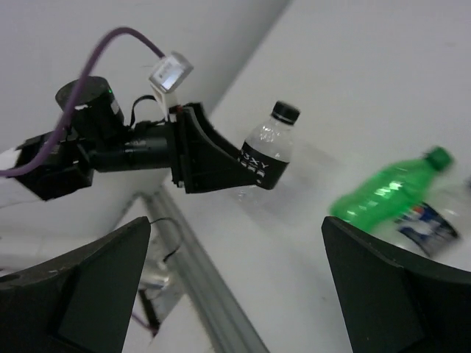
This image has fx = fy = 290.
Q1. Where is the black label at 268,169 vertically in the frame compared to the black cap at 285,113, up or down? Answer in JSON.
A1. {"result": "down"}

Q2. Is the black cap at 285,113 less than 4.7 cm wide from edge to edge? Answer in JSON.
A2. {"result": true}

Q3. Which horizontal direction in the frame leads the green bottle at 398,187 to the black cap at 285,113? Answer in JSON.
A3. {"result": "left"}

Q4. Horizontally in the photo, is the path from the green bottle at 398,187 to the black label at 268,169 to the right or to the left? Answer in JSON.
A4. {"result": "left"}

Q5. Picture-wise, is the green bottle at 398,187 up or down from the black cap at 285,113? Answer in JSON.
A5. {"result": "down"}

